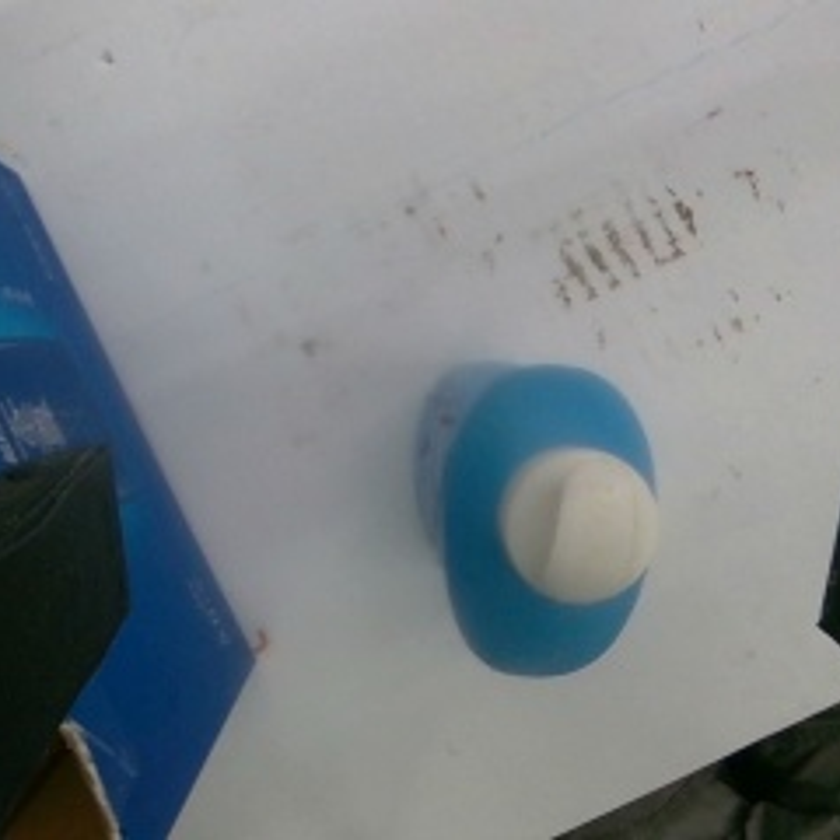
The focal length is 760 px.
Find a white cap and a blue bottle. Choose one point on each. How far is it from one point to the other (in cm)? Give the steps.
White cap: pixel (579, 516), depth ~ 15.2 cm
Blue bottle: pixel (537, 481), depth ~ 15.9 cm
Offset in the image plane ~ 1.0 cm
Depth offset = 15.9 - 15.2 = 0.7 cm
Total distance = sqrt(offset in the image plane**2 + depth offset**2) = sqrt(1.0**2 + 0.7**2) = 1.2 cm
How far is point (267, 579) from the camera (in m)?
0.348
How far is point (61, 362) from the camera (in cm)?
28.4
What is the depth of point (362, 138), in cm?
33.9
